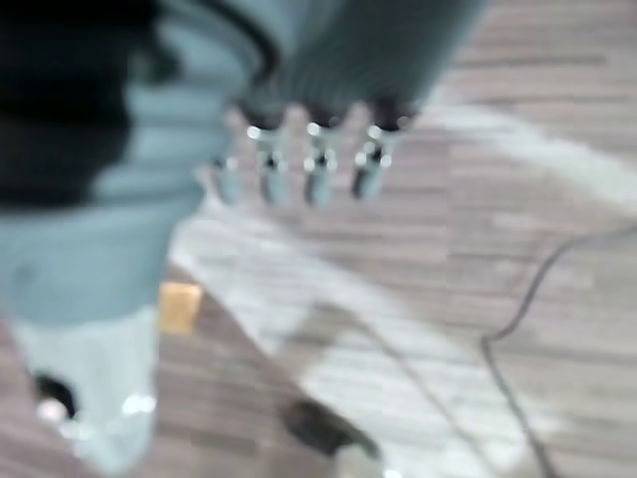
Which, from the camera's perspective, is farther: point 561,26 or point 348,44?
point 561,26

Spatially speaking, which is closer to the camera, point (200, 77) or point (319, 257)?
point (200, 77)

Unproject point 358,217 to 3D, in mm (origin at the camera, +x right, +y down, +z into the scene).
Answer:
(111, -73, 628)

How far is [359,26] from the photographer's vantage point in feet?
0.24

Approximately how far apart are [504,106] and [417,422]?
0.63m

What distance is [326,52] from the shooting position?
80mm

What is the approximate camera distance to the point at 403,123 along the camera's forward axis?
11.2cm

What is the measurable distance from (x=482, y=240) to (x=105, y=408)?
627 millimetres

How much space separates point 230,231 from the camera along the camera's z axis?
661mm

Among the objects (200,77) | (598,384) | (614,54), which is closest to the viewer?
(200,77)

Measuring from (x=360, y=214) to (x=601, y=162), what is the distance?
450 millimetres

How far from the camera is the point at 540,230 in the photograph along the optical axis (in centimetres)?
56.8

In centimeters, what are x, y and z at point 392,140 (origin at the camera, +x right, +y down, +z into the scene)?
(3.6, -4.5, 12.6)

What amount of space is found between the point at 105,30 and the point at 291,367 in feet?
1.87

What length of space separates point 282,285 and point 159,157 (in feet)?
1.81

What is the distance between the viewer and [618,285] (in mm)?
521

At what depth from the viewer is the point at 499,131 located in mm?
632

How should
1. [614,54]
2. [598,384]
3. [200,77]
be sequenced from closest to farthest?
1. [200,77]
2. [598,384]
3. [614,54]

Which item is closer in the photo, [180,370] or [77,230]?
[77,230]

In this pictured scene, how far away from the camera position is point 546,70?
2.135 ft

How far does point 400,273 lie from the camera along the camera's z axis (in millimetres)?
586

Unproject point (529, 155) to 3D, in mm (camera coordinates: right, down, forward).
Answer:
(435, -190, 608)

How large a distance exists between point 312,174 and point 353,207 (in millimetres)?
485
